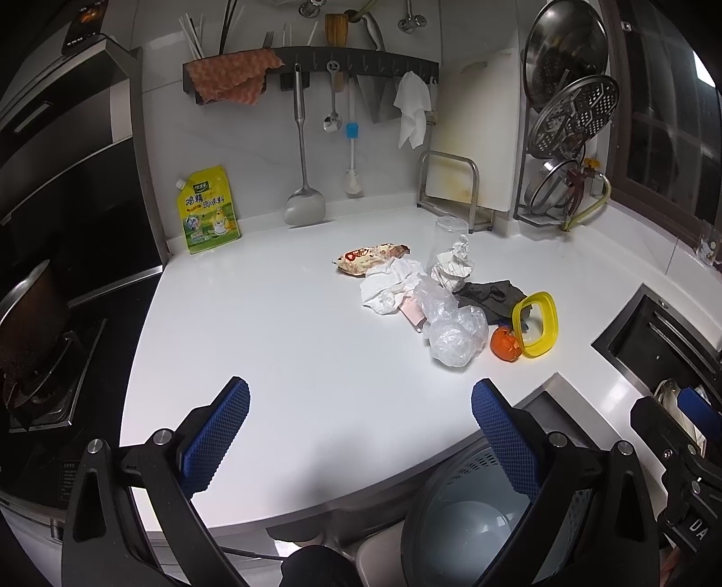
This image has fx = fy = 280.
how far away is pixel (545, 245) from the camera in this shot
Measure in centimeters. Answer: 56.1 centimeters
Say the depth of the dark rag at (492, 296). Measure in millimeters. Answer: 322 millimeters
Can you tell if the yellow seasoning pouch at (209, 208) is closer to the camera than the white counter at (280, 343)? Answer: no
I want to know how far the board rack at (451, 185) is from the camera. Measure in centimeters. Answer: 60.8 centimeters
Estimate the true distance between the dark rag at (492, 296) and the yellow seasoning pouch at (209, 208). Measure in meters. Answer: 0.578 meters
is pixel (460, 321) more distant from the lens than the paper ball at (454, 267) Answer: no
